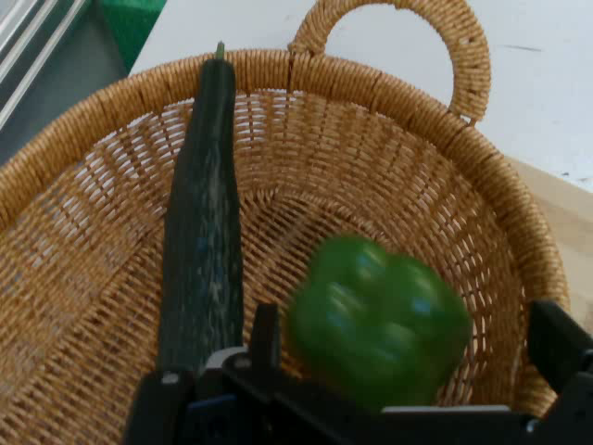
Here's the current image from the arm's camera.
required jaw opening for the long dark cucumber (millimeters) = 32
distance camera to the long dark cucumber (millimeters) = 235
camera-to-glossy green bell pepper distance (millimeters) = 230
